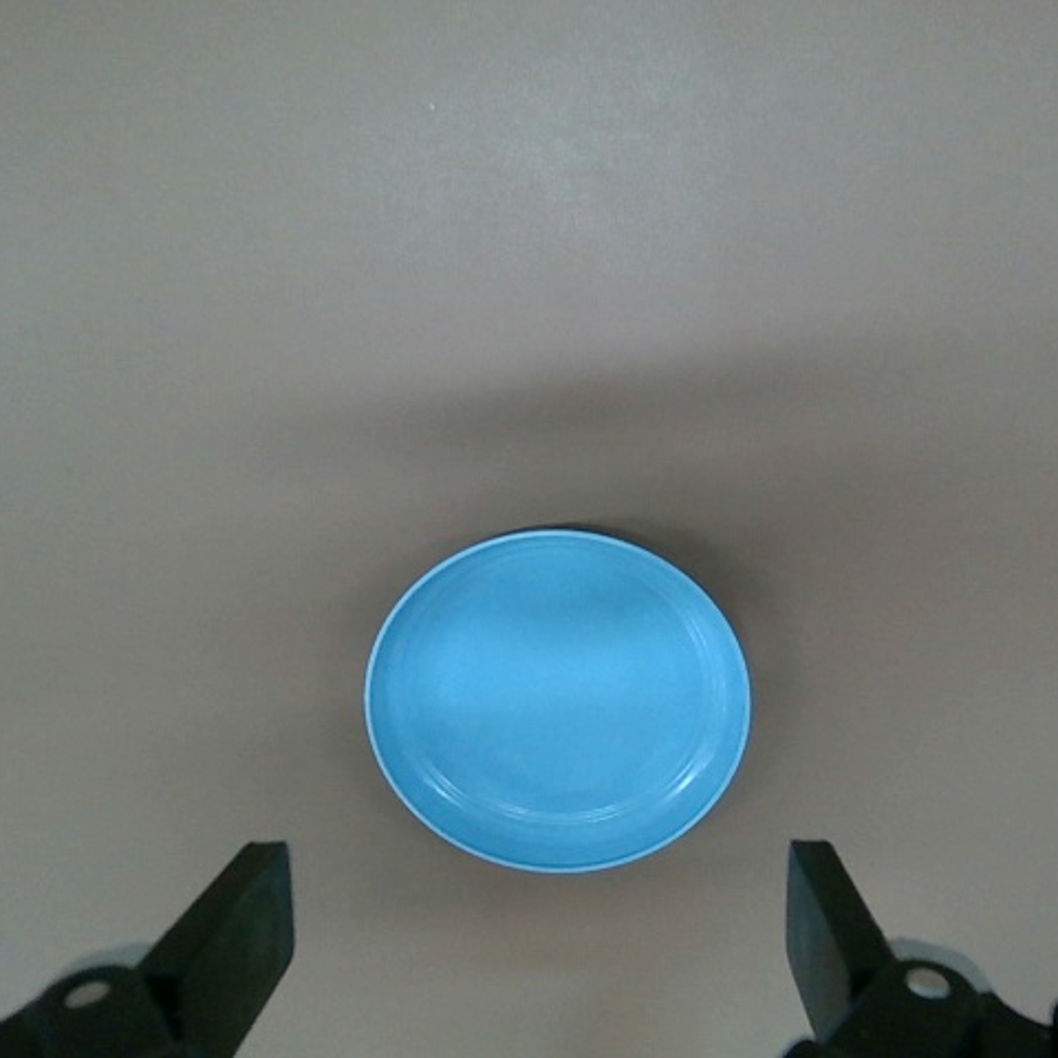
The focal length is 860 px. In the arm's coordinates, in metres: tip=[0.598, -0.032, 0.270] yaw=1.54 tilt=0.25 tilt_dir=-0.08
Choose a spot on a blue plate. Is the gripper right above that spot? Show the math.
Blue plate: pixel (560, 684)
Where the gripper would land: (580, 477)
Offset right in the image ≈ -0.013 m
Offset up in the image ≈ -0.111 m
Image right, in the arm's axes = (cos(yaw), sin(yaw)) = (cos(1.54), sin(1.54)) = (0.031, 1.000)
Image up, in the arm's axes = (-sin(yaw), cos(yaw)) = (-1.000, 0.031)
Move = offset right * image right + offset up * image up = -0.013 * (0.031, 1.000) + (-0.111) * (-1.000, 0.031) = (0.111, -0.016) m
Target = tip + move = (0.598, -0.032) + (0.111, -0.016) = (0.709, -0.048) m
Distance to move = sqrt(0.111^2 + (-0.016)^2) = 0.112 m
Lined up (within 0.02 m)? 0.112 >= 0.02, so no
